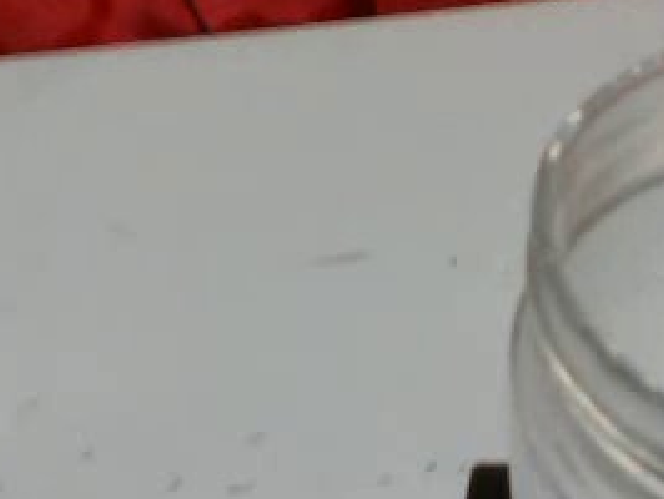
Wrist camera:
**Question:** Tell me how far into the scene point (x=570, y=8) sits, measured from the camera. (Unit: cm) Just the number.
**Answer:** 75.9

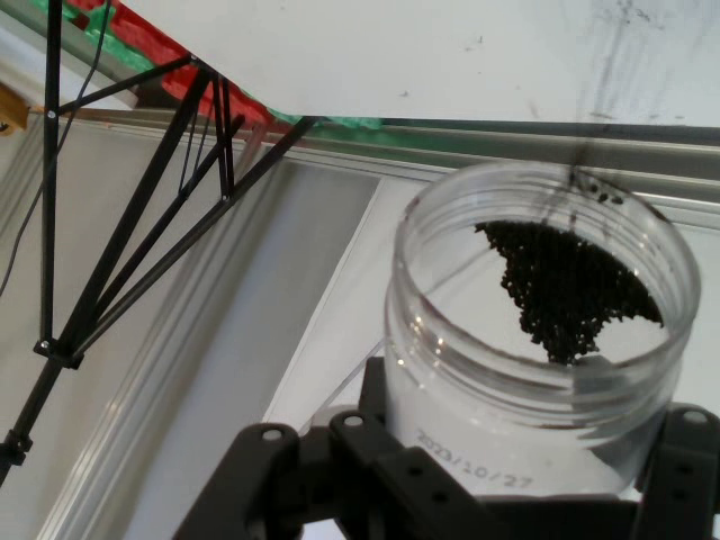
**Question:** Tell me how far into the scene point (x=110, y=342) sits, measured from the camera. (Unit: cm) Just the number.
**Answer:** 134.9

